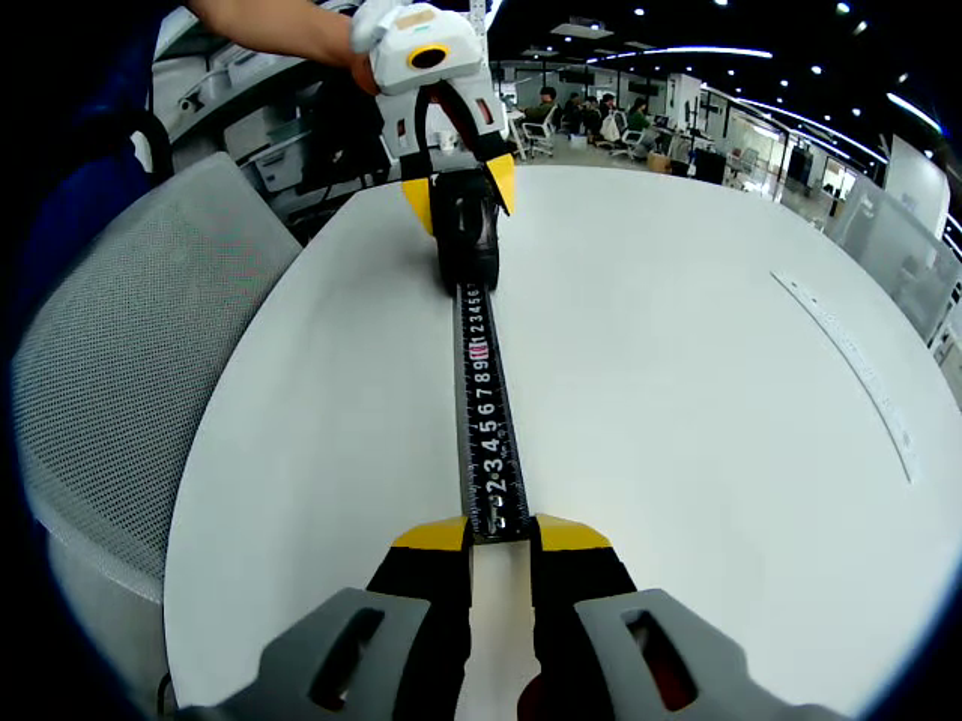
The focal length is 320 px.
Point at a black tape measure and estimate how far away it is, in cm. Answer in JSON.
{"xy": [496, 499], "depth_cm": 11.8}
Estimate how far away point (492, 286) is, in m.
0.228
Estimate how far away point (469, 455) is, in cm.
13.6
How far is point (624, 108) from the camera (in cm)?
366.6
